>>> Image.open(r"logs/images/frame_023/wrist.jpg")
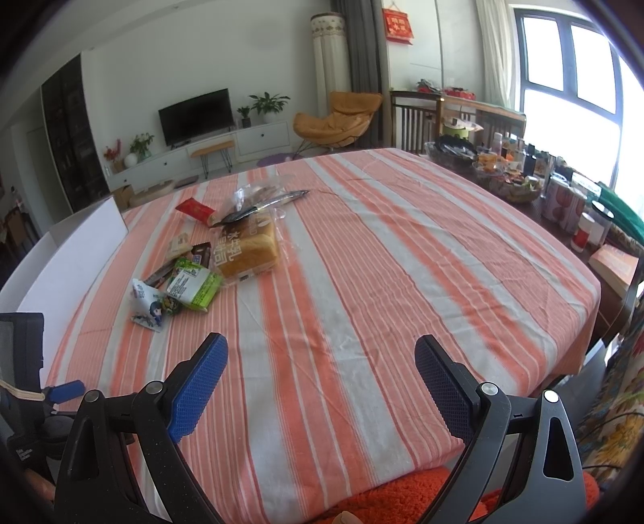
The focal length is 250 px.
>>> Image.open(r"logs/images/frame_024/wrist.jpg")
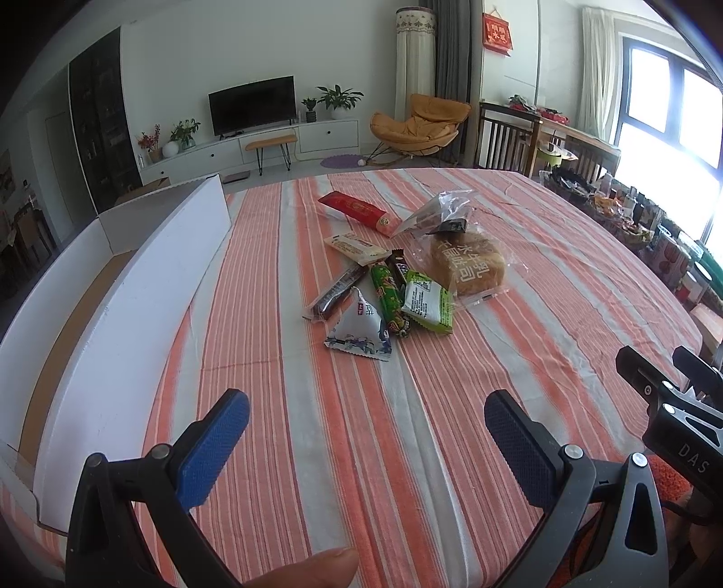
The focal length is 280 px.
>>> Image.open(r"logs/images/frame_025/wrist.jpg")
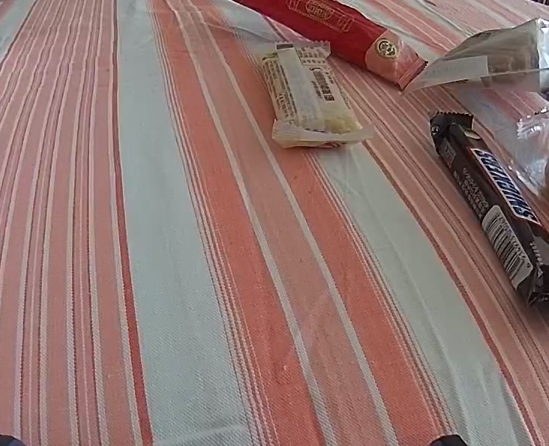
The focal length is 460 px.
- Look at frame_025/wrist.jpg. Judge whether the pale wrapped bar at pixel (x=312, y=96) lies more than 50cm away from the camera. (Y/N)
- N
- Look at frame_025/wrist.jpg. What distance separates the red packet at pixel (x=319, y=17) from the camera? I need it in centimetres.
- 26.6cm
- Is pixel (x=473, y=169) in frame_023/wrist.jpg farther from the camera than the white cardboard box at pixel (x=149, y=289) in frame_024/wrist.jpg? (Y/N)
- Y
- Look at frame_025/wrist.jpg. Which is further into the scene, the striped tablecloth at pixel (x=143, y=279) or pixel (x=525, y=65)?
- pixel (x=525, y=65)
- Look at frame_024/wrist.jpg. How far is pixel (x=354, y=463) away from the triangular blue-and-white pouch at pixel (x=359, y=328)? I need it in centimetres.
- 11.0cm
